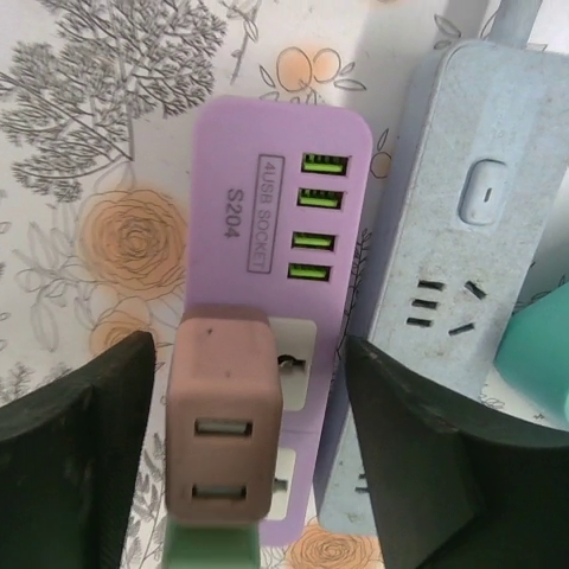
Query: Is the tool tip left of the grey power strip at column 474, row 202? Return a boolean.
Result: True
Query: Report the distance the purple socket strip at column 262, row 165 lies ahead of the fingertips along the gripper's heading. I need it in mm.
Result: Around 24 mm.
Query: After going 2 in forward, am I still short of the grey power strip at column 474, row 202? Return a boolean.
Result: False
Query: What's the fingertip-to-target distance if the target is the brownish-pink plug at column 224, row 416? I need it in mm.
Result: Around 51 mm.
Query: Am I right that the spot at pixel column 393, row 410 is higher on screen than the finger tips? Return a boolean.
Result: False.
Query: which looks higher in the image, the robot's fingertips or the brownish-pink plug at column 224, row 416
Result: The robot's fingertips.
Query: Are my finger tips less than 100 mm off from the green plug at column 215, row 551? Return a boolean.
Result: True
